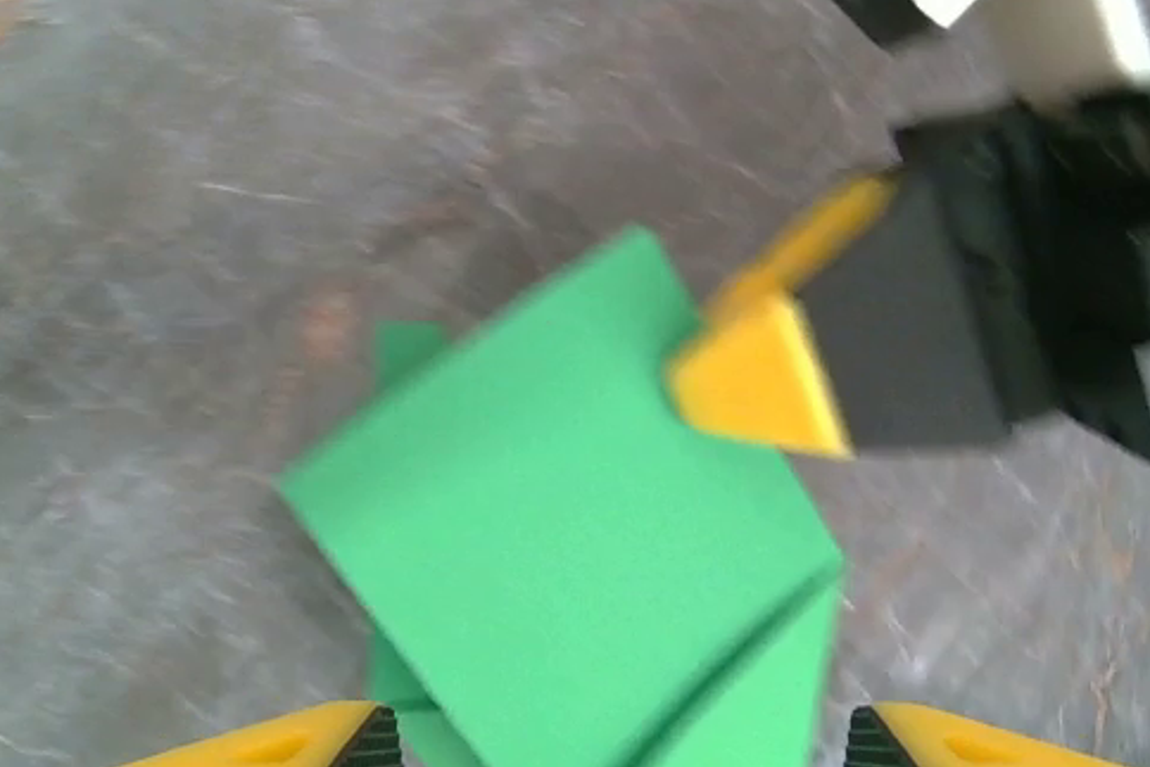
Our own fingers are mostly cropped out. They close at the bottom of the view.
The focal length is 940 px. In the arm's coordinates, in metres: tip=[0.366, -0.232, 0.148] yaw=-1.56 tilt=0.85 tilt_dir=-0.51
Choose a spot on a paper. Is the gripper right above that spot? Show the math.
Paper: at (599, 585)
Where the gripper would land: (333, 693)
Offset right in the picture: about 0.047 m
Offset up in the picture: about 0.023 m
Picture right, in the arm's axes = (cos(yaw), sin(yaw)) = (cos(-1.56), sin(-1.56)) = (0.011, -1.000)
Picture up, in the arm's axes = (-sin(yaw), cos(yaw)) = (1.000, 0.011)
Move = offset right * picture right + offset up * picture up = 0.047 * (0.011, -1.000) + 0.023 * (1.000, 0.011) = (0.024, -0.047) m
Target = tip + move = (0.366, -0.232) + (0.024, -0.047) = (0.390, -0.279) m
Distance to move = sqrt(0.024^2 + (-0.047)^2) = 0.053 m
Lined up (within 0.02 m)? 0.053 >= 0.02, so no
